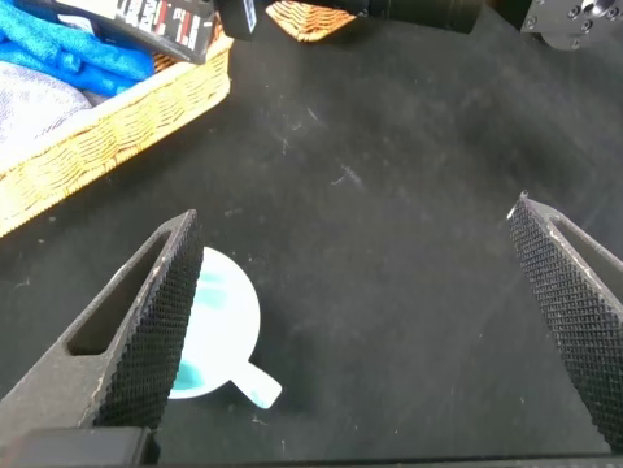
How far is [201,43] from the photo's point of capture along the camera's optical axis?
30.8cm

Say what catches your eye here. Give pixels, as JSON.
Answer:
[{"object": "mug", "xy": [223, 323]}]

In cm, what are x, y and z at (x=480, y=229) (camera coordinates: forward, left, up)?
(39.1, -16.0, 0.4)

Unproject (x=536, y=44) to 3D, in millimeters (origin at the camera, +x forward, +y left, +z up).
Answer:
(515, -284, 238)

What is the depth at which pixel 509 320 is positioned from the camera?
36.0 centimetres

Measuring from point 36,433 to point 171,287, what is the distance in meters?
0.042

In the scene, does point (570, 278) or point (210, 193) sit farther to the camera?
point (210, 193)

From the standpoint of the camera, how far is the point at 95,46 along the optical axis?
295 millimetres

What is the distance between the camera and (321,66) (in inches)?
16.81

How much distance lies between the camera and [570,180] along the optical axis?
17.40 inches

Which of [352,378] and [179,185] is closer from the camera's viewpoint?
[352,378]

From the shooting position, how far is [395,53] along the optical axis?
0.458 metres

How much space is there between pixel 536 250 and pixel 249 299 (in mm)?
150

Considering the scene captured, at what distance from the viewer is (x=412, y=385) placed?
1.047ft

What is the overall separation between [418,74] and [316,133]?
15.0cm

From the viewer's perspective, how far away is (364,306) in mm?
336

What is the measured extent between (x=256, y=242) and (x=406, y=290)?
13.1cm

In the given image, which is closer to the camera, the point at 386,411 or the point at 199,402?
the point at 199,402
